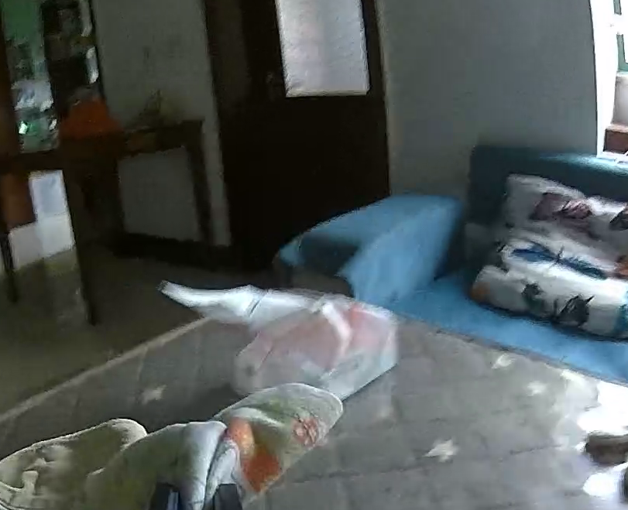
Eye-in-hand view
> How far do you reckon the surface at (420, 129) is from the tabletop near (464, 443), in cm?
~171.7 cm
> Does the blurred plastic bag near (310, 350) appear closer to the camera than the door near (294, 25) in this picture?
yes
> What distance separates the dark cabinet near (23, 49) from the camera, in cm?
~378.4 cm
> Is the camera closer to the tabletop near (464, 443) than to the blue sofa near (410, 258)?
yes
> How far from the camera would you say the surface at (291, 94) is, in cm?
~262.8 cm
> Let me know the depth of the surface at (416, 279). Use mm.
~1525 mm
